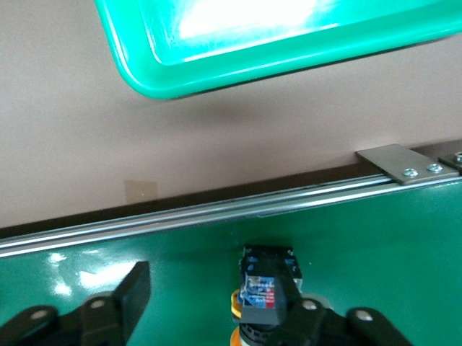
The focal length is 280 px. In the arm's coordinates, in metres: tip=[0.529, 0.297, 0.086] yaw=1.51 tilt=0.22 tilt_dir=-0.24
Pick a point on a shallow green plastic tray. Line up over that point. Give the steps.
Shallow green plastic tray: pixel (175, 48)
Going straight down, the gripper lands at: (217, 254)
Offset right in the picture ≈ -0.031 m
Offset up in the picture ≈ 0.130 m
Picture right, in the arm's axes = (cos(yaw), sin(yaw)) = (cos(1.51), sin(1.51)) = (0.061, 0.998)
Picture up, in the arm's axes = (-sin(yaw), cos(yaw)) = (-0.998, 0.061)
Move = offset right · picture right + offset up · picture up = -0.031 · (0.061, 0.998) + 0.130 · (-0.998, 0.061) = (-0.132, -0.023) m
New position = tip + move = (0.529, 0.297) + (-0.132, -0.023) = (0.397, 0.274) m
Length of the move = √((-0.132)² + (-0.023)²) = 0.134 m
Already lined up (within 0.02 m)? 0.134 ≥ 0.02, so no
